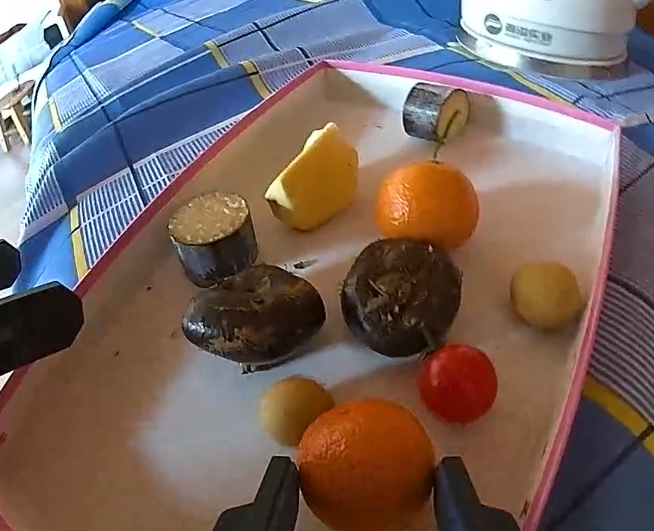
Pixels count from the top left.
Quick one: depth of the surface at (442, 5)? Reply in plain English. 413 millimetres.
I'd like the distance from the camera to the surface at (501, 264). Reply in plain English. Somewhere near 186 millimetres.
Which is nearest the camera out of the surface at (469, 422) and the surface at (652, 21)? Reply in plain English. The surface at (469, 422) sits closer.
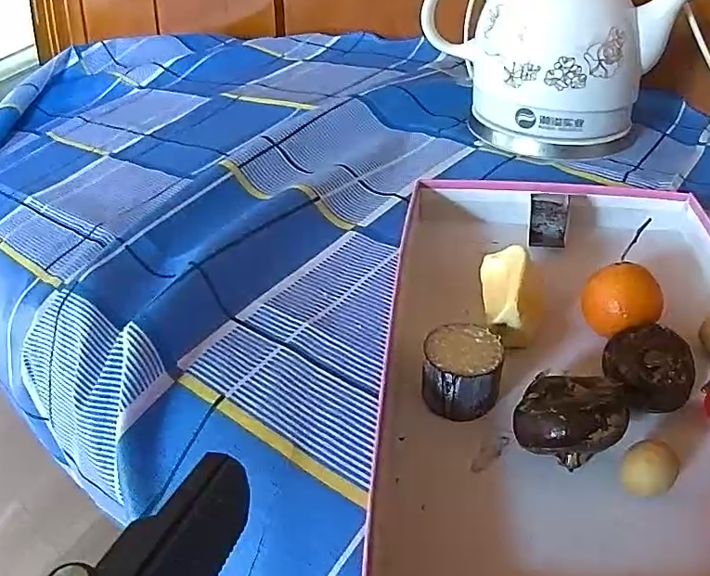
Quick one: depth of the surface at (32, 458)? Reply in plain English. 903 millimetres.
I'd like the distance from the camera to the surface at (668, 572). Reply in plain English. Somewhere near 169 millimetres.
Which is nearest the camera out of the surface at (476, 105) and the surface at (390, 349)? Reply in plain English. The surface at (390, 349) sits closer.
